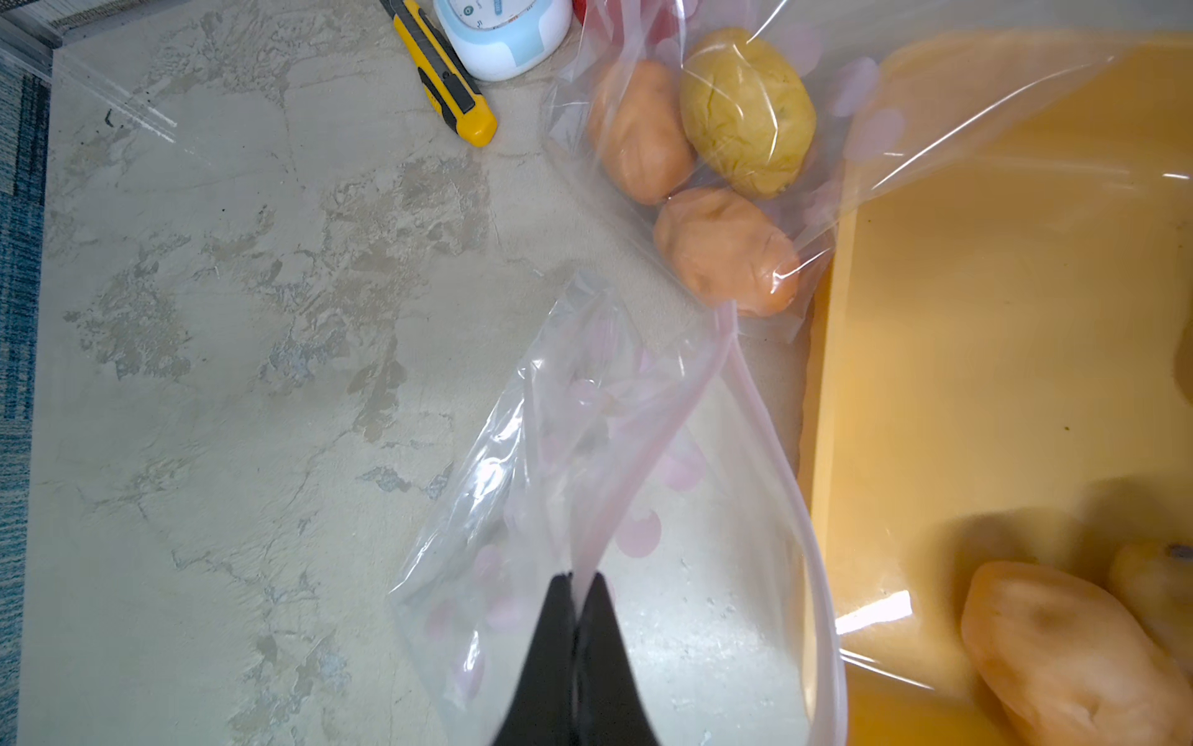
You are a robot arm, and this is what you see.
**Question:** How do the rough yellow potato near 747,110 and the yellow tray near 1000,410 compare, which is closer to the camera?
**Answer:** the rough yellow potato

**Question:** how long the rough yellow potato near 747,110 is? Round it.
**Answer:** 3 in

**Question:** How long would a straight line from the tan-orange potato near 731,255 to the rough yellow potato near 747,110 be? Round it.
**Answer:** 3 in

